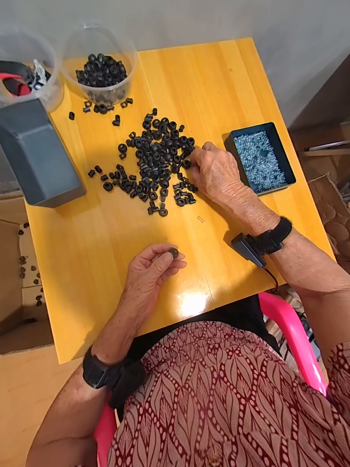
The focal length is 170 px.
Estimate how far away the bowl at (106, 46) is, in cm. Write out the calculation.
Endpoints: (97, 23), (97, 105)
True span ≈ 17.1 cm
Span in pixels = 105 − 23 = 82 px
Distance from the camera = focal length × true span / span in pixels = 170 × 17.1 / 82 = 35.5 cm
